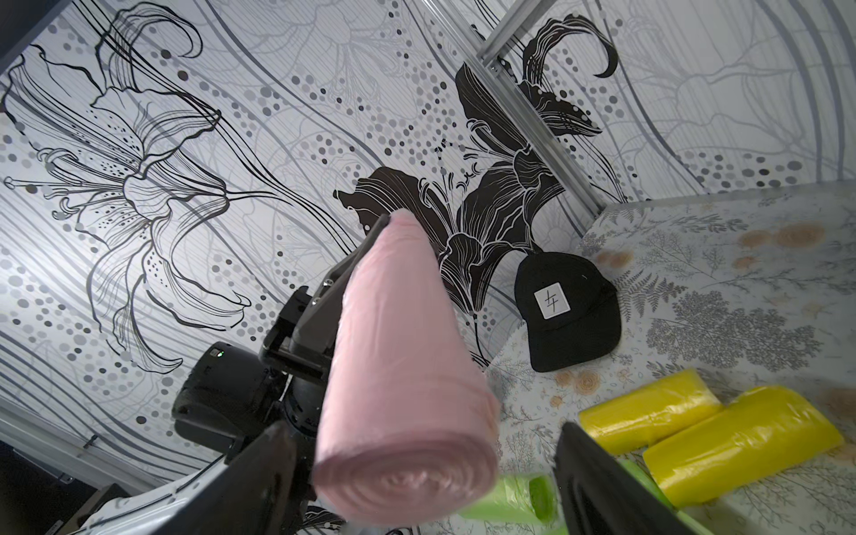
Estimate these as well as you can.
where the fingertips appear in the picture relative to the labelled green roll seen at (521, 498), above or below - Above
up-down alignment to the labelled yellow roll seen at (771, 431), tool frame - Down 13.9 cm
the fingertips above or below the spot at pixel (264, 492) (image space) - Above
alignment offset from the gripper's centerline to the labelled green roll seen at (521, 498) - Right 12.1 cm and down 32.2 cm
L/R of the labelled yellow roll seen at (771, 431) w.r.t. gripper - Right
